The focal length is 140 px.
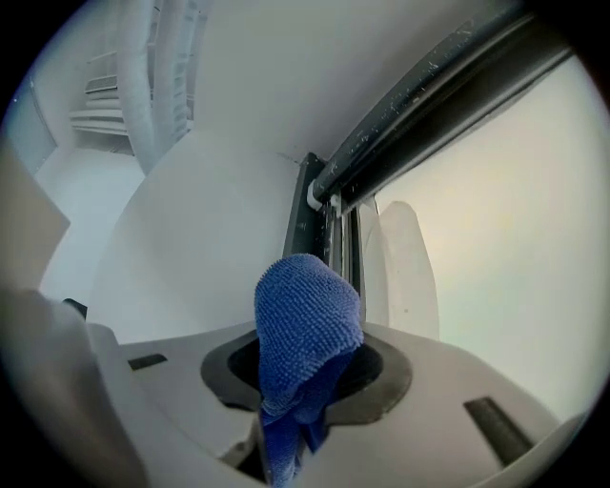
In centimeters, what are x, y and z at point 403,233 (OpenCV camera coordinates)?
(11.8, -1.2, 15.4)

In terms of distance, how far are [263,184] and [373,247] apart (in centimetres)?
19.3

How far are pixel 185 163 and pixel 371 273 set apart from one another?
1.002ft

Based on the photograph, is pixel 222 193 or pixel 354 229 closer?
pixel 354 229

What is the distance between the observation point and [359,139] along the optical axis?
11.0cm

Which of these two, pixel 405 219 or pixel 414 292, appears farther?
pixel 405 219

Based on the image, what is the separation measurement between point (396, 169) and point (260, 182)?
19.9 cm

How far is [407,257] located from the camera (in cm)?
14.3

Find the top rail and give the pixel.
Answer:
(429, 91)

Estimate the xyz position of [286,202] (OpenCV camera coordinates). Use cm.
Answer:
(-3.3, -6.9, 23.1)

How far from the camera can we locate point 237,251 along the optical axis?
0.170m

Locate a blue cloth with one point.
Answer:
[307, 324]

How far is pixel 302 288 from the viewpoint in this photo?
0.069 meters

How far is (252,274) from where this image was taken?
0.552ft

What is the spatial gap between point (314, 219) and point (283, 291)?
5.14 inches

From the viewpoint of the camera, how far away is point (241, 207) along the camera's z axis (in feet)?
0.632

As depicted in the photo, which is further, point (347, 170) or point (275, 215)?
point (275, 215)

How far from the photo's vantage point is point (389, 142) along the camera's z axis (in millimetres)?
96

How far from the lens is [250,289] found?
161 mm
